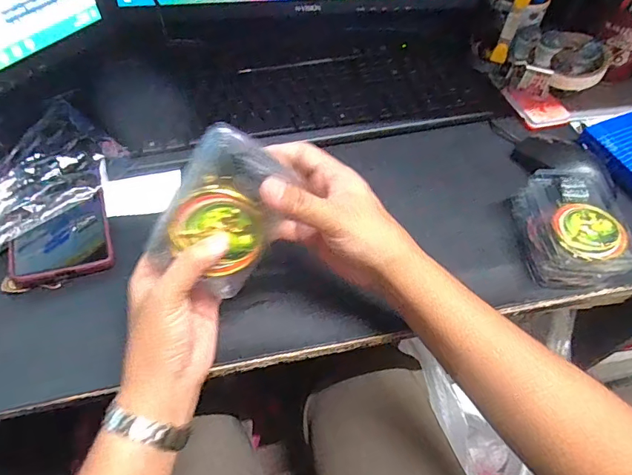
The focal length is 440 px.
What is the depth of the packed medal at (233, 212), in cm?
30.9
